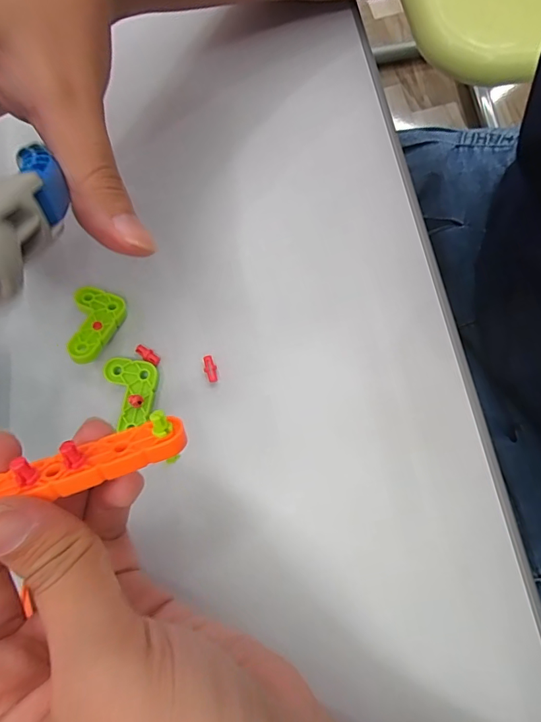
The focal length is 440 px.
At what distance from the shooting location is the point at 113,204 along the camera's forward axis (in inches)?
5.45

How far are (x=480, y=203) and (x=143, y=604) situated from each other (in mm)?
384

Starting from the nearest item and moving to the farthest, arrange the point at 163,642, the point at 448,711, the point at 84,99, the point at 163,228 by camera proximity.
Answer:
the point at 163,642 < the point at 84,99 < the point at 448,711 < the point at 163,228

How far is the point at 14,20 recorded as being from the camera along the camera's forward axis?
5.09 inches

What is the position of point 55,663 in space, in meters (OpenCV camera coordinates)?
(-0.047, 0.066, 0.097)

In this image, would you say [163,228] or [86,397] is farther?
[163,228]

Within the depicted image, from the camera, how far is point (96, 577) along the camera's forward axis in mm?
114

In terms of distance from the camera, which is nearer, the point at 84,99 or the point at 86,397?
the point at 84,99

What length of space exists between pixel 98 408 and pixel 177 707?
136mm

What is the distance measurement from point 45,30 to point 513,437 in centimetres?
34.4

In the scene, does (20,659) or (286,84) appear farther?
(286,84)

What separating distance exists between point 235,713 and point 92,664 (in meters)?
0.035

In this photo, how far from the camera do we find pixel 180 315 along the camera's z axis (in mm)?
220

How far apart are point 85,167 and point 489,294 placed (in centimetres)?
29.0

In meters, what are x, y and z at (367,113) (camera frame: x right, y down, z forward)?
(0.053, -0.135, 0.243)

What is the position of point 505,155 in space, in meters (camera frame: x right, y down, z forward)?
(0.206, -0.180, 0.389)

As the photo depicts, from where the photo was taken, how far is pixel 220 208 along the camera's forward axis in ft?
0.764

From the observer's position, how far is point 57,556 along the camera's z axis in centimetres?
11.5

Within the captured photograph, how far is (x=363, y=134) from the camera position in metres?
0.240

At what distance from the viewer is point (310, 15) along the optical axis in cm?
25.6

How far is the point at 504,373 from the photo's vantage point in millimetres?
322

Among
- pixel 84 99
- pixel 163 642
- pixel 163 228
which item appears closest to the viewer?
pixel 163 642

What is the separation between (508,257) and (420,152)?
0.160 metres
